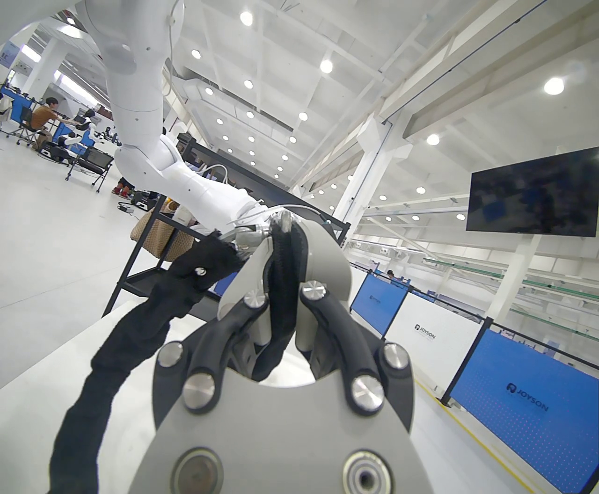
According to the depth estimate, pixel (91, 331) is 0.37 metres from the camera.
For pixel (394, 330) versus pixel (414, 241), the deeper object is pixel (414, 241).
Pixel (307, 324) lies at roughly 0.09 metres from the camera.
